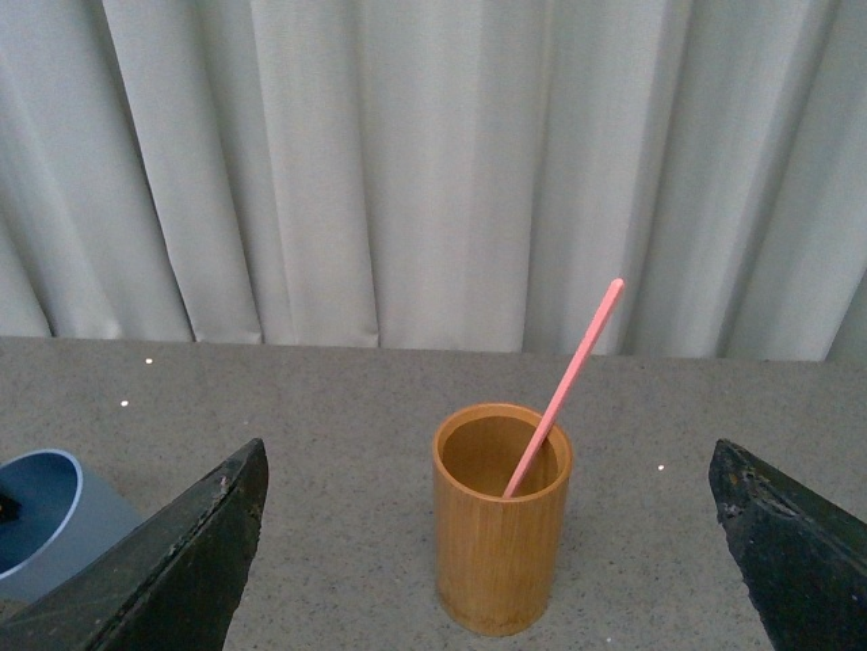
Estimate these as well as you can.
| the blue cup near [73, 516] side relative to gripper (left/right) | Left. |
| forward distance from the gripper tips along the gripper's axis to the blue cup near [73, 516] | 0.14 meters. |
